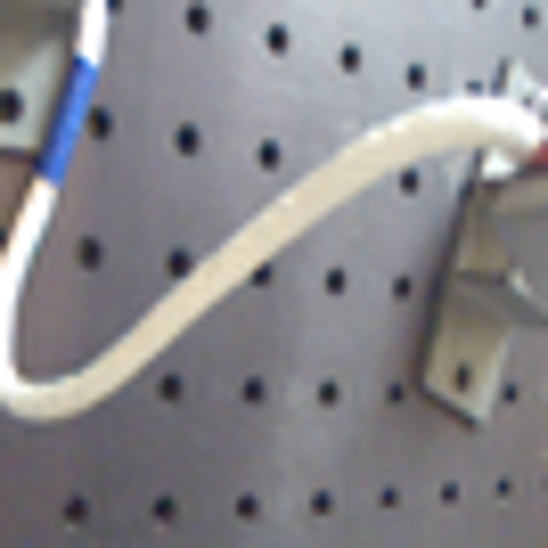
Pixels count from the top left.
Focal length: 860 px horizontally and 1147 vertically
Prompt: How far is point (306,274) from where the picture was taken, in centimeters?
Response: About 24.4 centimetres

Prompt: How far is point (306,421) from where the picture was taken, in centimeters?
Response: About 24.6 centimetres

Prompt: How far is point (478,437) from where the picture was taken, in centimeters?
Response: About 27.9 centimetres

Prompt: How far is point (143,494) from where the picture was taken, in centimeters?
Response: About 22.2 centimetres

